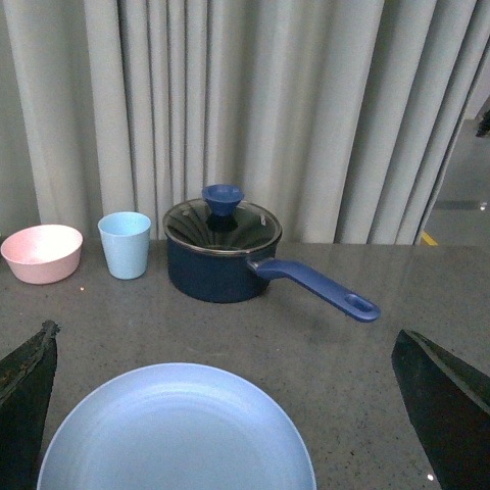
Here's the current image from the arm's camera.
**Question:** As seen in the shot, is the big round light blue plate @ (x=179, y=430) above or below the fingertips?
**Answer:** Below.

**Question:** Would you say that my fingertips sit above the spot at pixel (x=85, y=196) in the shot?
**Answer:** No.

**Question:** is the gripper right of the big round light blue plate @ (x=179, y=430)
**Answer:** Yes.

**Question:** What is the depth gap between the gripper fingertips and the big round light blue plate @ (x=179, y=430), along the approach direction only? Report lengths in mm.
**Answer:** 176

